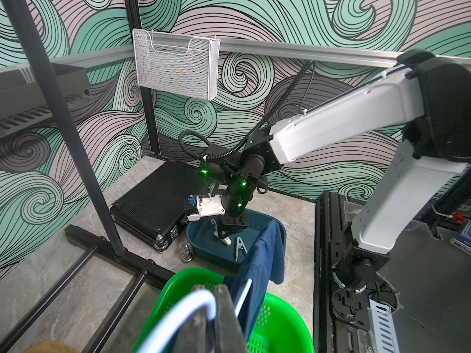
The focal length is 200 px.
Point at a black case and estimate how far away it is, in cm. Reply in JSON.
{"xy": [148, 211], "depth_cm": 56.0}
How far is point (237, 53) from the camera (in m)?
0.60
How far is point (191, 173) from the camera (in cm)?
69.0
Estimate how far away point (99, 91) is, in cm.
62.5
